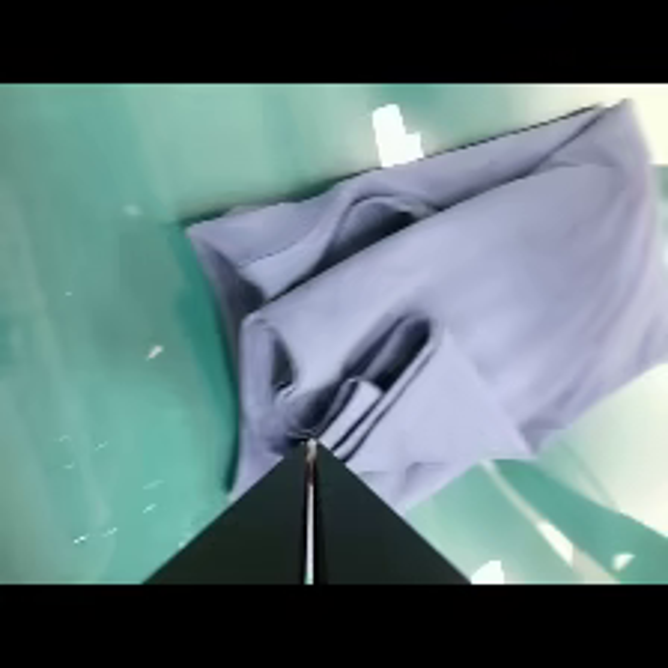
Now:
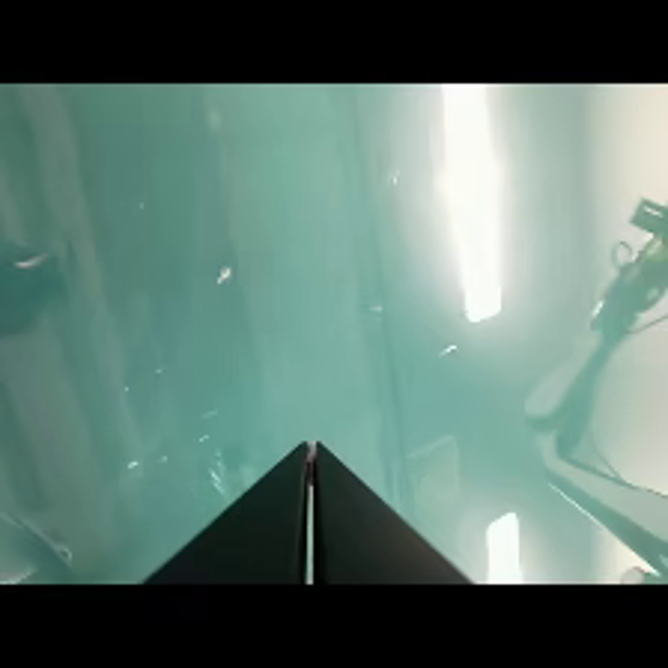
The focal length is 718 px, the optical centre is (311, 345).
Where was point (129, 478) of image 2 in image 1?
[75, 554]
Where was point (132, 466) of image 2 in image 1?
[79, 541]
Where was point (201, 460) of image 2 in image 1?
[145, 531]
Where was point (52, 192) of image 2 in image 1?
out of view
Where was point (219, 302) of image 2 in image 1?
[153, 377]
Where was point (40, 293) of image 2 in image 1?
out of view
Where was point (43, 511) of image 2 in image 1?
out of view
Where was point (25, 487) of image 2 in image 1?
out of view
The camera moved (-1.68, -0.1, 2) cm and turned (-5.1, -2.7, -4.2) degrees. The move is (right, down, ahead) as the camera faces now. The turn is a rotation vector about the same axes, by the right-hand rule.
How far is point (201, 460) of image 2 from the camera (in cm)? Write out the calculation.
Match in image 1: (145, 531)
Lens distortion: small
With the camera's turn undone = (145, 531) rotated by (5.1, 2.7, 4.2) degrees = (172, 452)
Shift in x = 172 - 201 = -29 px
Pixels from centre = 172 - 311 = -139 px
Depth = (focal length * move right - pixels from centre * move ahead) / shift = (718 * (-1.68) - (-139) * 2) / (-29) = (-1206.24 - (-278)) / (-29) = -928.24 / (-29) = 32.0 cm
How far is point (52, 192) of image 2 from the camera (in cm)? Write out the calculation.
Match in image 1: out of view, so can't triangulate
Depth by eye: about 26.6 cm
